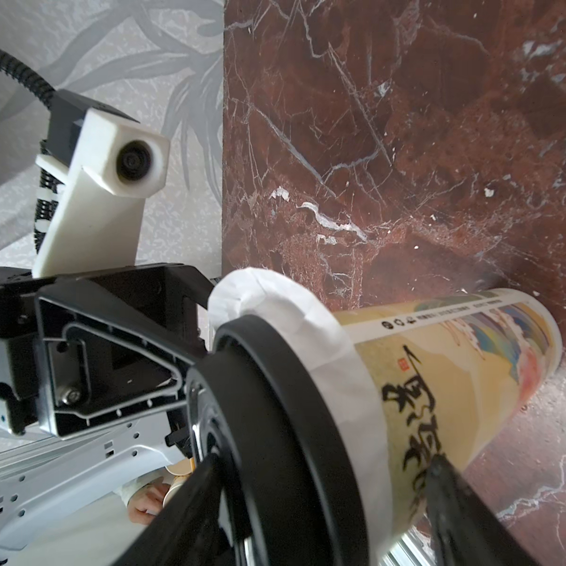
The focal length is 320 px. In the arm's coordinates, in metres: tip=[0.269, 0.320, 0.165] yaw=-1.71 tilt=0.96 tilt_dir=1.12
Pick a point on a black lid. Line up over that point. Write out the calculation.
Black lid: pixel (287, 417)
Going straight down, the gripper lands at: (543, 342)
Gap right in the image ≈ 0.004 m
Gap up in the image ≈ 0.023 m, after correcting for the viewing angle (in raw pixels, the point is below the landing spot)
Image right, in the arm's axes = (cos(yaw), sin(yaw)) = (cos(-1.71), sin(-1.71)) = (-0.139, -0.990)
Image up, in the arm's axes = (-sin(yaw), cos(yaw)) = (0.990, -0.139)
Move = gap right * image right + gap up * image up = 0.004 * (-0.139, -0.990) + 0.023 * (0.990, -0.139) = (0.022, -0.007) m
Target = tip + move = (0.269, 0.320) + (0.022, -0.007) = (0.291, 0.313) m
Distance to move = sqrt(0.022^2 + (-0.007)^2) = 0.023 m
Lined up to begin with (within 0.02 m)? 0.023 >= 0.02, so no
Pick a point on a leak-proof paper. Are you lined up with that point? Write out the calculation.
Leak-proof paper: pixel (272, 304)
Going straight down, the gripper lands at: (543, 342)
Gap right in the image ≈ -0.016 m
Gap up in the image ≈ 0.044 m
Image right, in the arm's axes = (cos(yaw), sin(yaw)) = (cos(-1.71), sin(-1.71)) = (-0.139, -0.990)
Image up, in the arm's axes = (-sin(yaw), cos(yaw)) = (0.990, -0.139)
Move = gap right * image right + gap up * image up = -0.016 * (-0.139, -0.990) + 0.044 * (0.990, -0.139) = (0.046, 0.010) m
Target = tip + move = (0.269, 0.320) + (0.046, 0.010) = (0.315, 0.330) m
Distance to move = sqrt(0.046^2 + 0.010^2) = 0.047 m
Lined up (within 0.02 m)? 0.047 >= 0.02, so no
